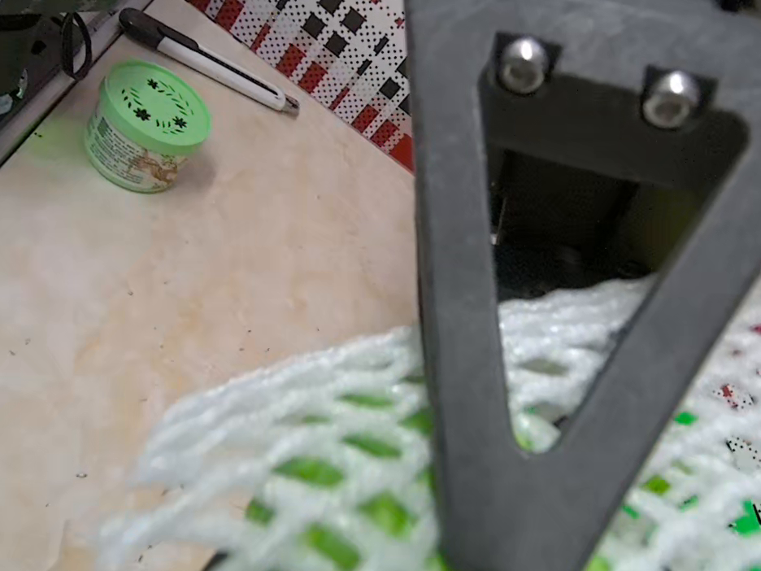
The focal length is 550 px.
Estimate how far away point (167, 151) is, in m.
0.356
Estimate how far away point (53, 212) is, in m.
0.329
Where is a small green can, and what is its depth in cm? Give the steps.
Pixel: (148, 128)
Opposite edges: (104, 176), (177, 77)
Span in pixels = sqrt((177 - 104)^2 + (176 - 77)^2) = 123 px
Real span: about 8.1 cm
Distance from the camera = focal length * real span / span in pixels = 550 * 8.1 / 123 = 36.2 cm
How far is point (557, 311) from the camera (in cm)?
8.7
